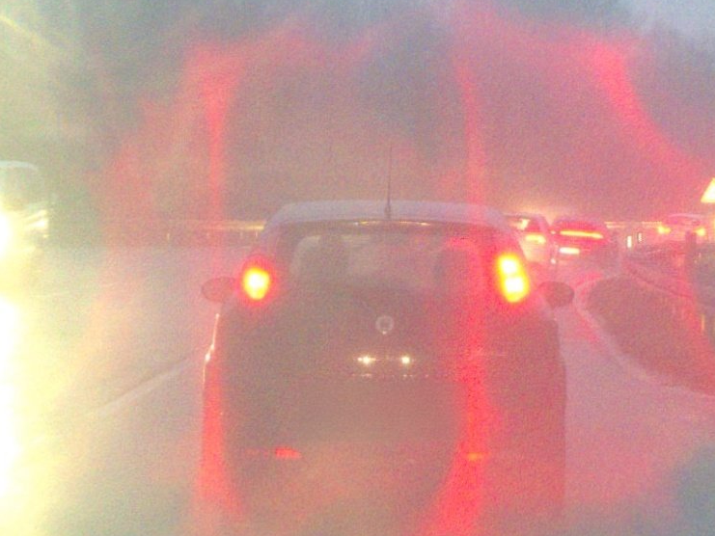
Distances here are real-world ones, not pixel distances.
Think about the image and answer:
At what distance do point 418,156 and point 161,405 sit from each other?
149cm

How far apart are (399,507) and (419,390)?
0.49m

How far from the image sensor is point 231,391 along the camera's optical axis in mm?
13604

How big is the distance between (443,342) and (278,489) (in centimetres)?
92

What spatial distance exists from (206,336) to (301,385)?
0.44 m

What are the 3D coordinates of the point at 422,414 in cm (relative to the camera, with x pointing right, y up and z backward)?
(27, -60, -1370)

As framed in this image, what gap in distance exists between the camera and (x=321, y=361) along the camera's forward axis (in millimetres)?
13778

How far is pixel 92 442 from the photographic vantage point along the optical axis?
13.9 meters

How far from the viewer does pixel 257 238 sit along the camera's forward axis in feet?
45.2

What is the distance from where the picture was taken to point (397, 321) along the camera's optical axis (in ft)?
45.1

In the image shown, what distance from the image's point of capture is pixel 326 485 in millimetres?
13725

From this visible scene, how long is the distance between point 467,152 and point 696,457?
1587 millimetres

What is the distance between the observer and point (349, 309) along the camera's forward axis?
540 inches

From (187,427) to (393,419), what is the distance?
85cm

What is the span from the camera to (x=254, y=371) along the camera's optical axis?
13808 millimetres

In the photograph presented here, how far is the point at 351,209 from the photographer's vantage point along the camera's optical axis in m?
13.8

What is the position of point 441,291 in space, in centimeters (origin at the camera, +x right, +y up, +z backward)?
(35, -10, -1373)

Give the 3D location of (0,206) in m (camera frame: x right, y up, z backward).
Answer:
(-5.12, 0.87, -47.55)
